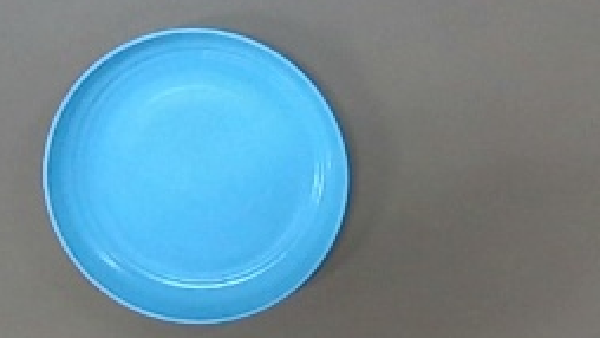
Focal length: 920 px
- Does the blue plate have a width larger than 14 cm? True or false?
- True
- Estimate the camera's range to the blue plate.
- 61.3 cm
